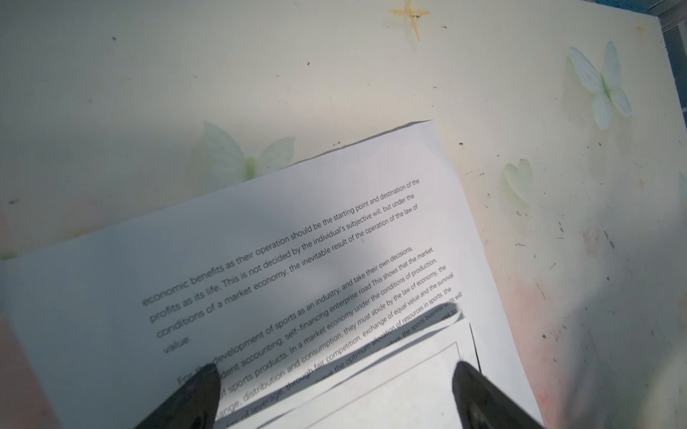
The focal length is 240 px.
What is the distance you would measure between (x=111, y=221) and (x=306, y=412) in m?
0.109

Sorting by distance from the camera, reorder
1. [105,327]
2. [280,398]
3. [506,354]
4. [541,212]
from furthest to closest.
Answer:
[541,212] > [506,354] > [280,398] > [105,327]

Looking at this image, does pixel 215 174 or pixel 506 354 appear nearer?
pixel 215 174

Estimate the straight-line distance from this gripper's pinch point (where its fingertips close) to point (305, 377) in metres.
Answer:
0.024

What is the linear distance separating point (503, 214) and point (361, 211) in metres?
0.118

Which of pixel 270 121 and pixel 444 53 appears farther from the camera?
pixel 444 53

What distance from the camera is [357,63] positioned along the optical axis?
0.452 ft

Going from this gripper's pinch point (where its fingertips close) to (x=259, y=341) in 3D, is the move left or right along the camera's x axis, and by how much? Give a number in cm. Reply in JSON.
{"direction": "left", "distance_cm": 3.2}

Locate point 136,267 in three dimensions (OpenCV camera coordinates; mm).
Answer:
(-76, 12, 91)

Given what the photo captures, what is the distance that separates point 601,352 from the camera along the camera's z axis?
8.19 inches

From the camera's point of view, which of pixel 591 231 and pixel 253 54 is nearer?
pixel 253 54

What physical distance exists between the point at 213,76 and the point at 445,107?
14.1cm

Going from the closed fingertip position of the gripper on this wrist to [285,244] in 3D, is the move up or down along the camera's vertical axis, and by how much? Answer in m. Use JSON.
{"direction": "up", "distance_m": 0.045}

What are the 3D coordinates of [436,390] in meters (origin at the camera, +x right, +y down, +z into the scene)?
(0.059, 0.085, 0.138)

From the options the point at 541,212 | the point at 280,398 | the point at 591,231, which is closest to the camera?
the point at 280,398

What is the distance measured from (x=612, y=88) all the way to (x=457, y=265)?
0.296m

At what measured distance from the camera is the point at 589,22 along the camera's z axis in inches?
9.92

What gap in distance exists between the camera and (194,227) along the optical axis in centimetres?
10.0

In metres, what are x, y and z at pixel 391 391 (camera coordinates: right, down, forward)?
(0.030, 0.079, 0.127)

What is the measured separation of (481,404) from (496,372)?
113 mm

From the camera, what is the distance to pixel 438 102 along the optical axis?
0.524 feet

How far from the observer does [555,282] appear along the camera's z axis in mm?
191

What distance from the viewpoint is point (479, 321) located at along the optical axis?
156 mm

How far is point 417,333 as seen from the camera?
0.448 feet

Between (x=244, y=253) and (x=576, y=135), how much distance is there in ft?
1.003

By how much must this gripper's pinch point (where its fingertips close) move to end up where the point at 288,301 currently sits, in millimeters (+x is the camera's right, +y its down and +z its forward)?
(-21, -21, 17)

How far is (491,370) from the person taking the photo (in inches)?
6.15
